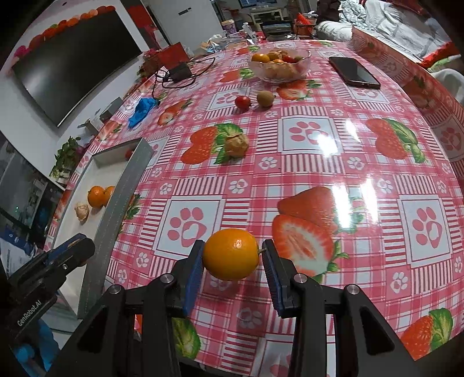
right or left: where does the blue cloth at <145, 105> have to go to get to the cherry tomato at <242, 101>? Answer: right
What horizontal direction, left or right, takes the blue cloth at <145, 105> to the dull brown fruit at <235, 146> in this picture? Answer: right
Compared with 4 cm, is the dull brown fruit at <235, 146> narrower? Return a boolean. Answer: true
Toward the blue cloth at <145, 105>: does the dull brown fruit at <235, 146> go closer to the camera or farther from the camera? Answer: farther
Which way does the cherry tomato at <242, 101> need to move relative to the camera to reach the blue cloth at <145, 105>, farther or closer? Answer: farther
